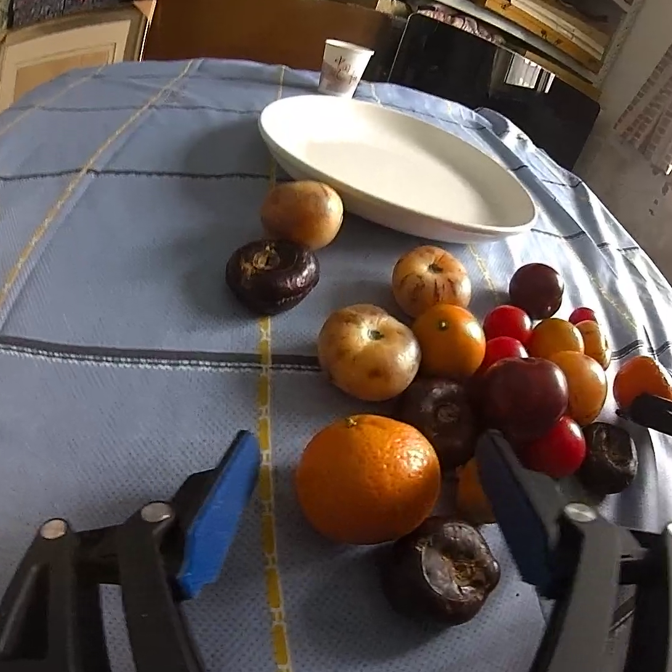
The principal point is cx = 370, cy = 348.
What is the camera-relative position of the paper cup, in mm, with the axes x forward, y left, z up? (427, 34, 387)
